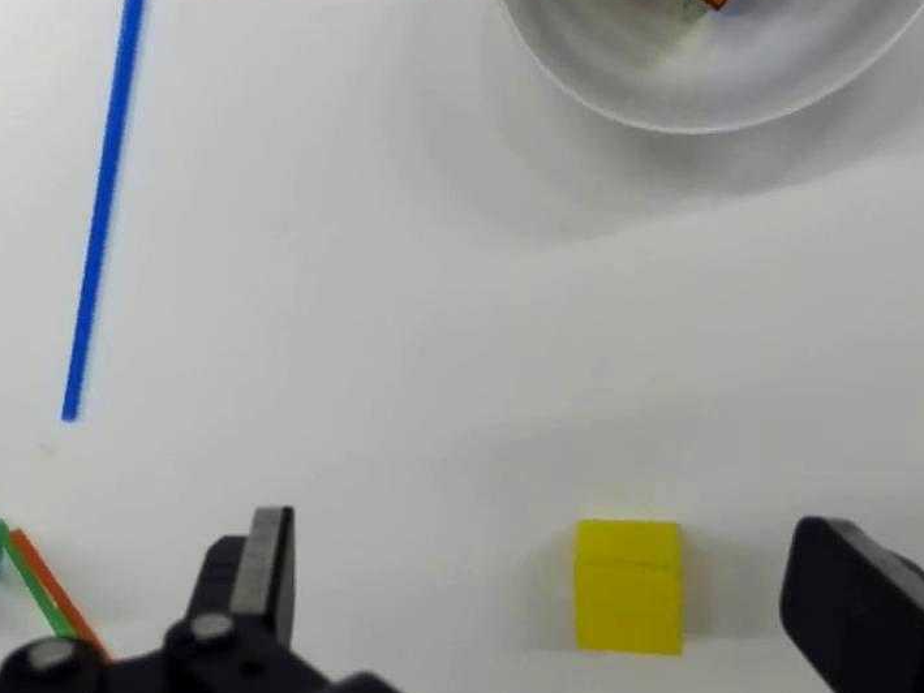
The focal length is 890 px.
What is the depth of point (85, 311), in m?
0.53
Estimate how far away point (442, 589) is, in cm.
52.5
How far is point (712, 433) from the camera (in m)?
0.44
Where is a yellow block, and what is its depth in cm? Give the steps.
Location: (628, 594)
Edge pixels: (626, 652), (629, 522)
Size in the image = sqrt((629 - 626)**2 + (652 - 522)**2) = 130 px
Physical size ~ 6.6 cm
Depth = focal length * physical size / size in the image = 890 * 6.6 / 130 = 45.2 cm
